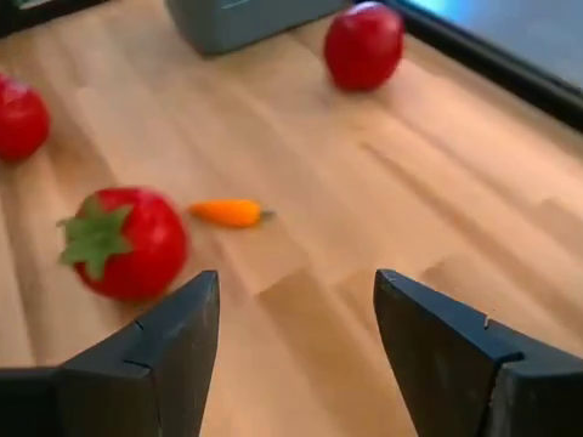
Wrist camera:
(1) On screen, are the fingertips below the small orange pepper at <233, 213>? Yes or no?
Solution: Yes
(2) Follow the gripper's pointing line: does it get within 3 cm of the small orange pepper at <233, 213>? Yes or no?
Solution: No
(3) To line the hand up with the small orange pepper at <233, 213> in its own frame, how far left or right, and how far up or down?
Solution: Left 0.034 m, down 0.034 m
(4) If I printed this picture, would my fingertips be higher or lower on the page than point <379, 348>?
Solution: Higher
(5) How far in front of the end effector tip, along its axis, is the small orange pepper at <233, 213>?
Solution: 0.159 m
